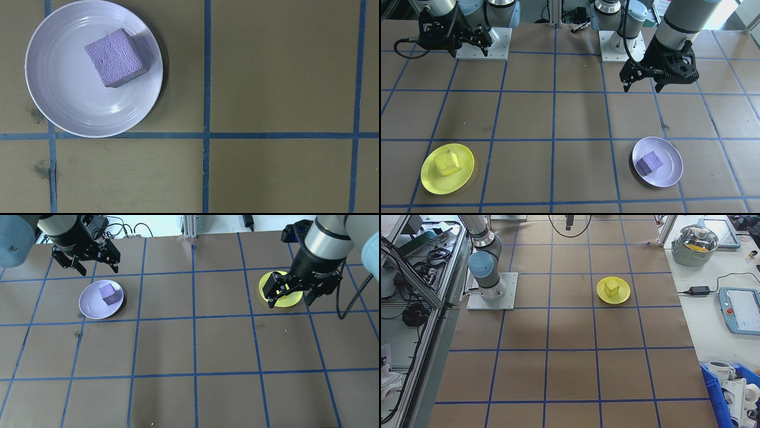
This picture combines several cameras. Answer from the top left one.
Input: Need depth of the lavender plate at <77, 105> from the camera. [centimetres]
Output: 46.7cm
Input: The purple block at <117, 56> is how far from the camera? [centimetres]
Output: 40.6cm
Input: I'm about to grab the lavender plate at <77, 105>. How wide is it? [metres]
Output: 0.198m
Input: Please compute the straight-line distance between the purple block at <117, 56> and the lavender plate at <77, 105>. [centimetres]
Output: 11.7cm
